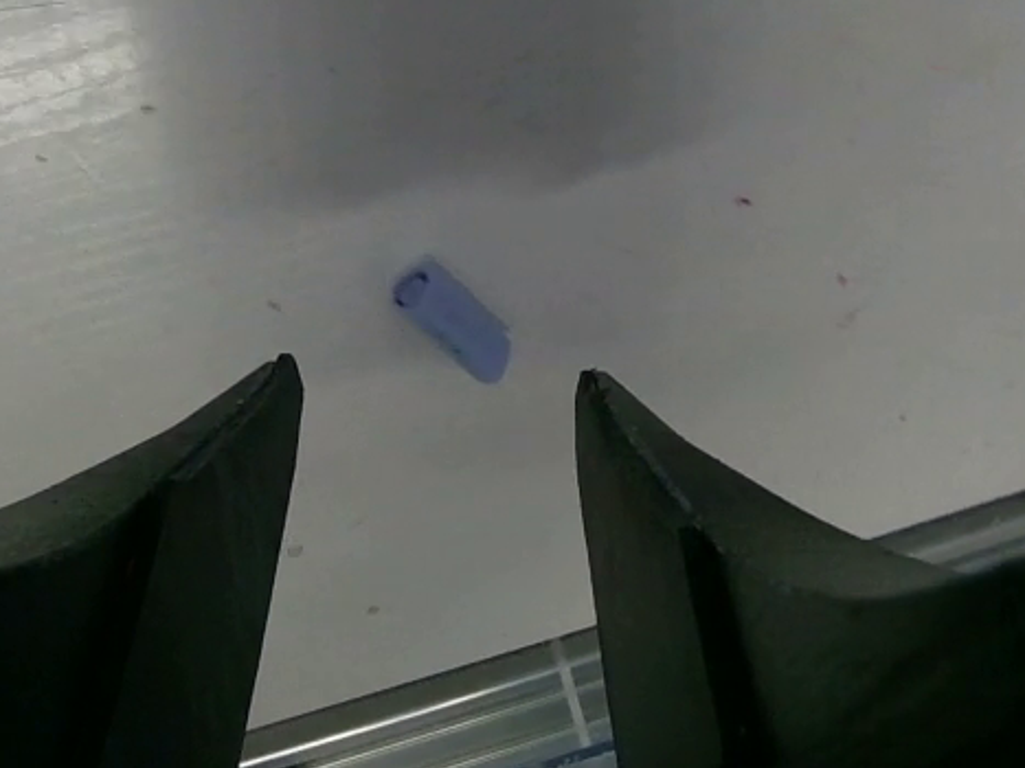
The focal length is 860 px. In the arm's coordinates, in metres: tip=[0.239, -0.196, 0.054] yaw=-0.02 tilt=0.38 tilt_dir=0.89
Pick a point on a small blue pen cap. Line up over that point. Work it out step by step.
Small blue pen cap: pixel (442, 308)
Going straight down, the gripper lands at: (395, 248)
Gap right in the image ≈ 0.009 m
Gap up in the image ≈ -0.014 m
Image right, in the arm's axes = (cos(yaw), sin(yaw)) = (cos(-0.02), sin(-0.02)) = (1.000, -0.020)
Image up, in the arm's axes = (-sin(yaw), cos(yaw)) = (0.020, 1.000)
Move = gap right · image right + gap up · image up = 0.009 · (1.000, -0.020) + (-0.014) · (0.020, 1.000) = (0.009, -0.014) m
Target = tip + move = (0.239, -0.196) + (0.009, -0.014) = (0.248, -0.210) m
Length of the move = √(0.009² + (-0.014)²) = 0.017 m
Lined up already (within 0.02 m)? 0.017 < 0.02, so yes
